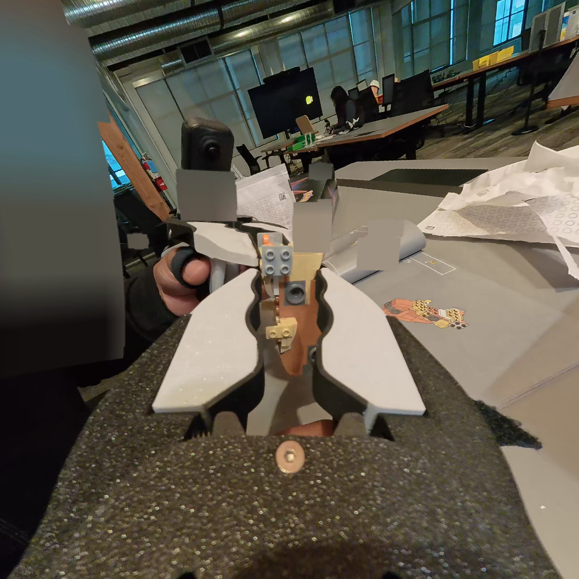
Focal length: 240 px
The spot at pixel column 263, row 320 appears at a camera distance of 32.0 centimeters.
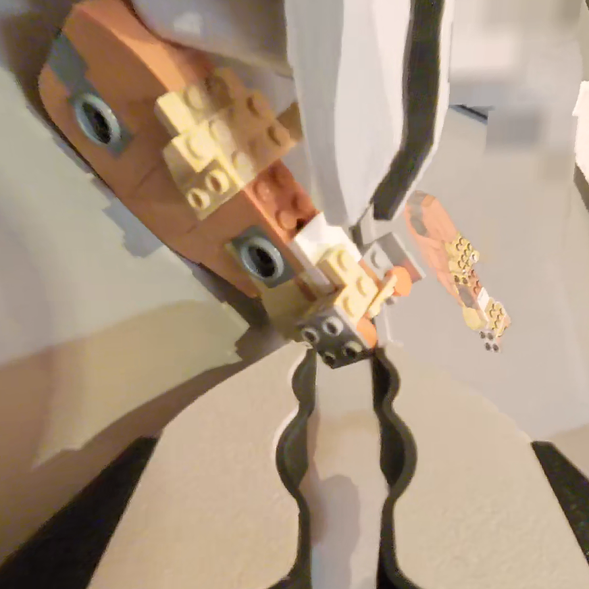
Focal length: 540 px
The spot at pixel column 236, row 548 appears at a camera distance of 7.1 centimeters.
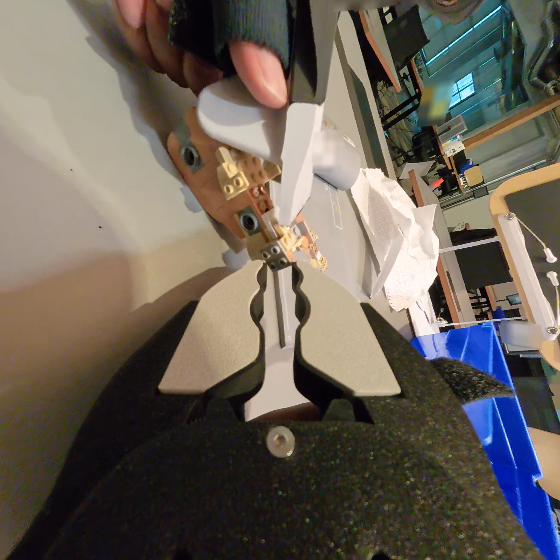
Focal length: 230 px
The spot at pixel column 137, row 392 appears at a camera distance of 6.2 centimeters.
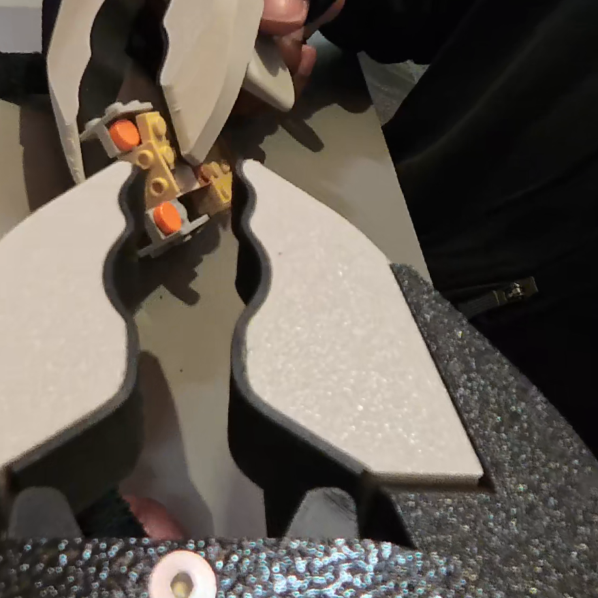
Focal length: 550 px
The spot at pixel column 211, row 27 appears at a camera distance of 13.9 centimeters.
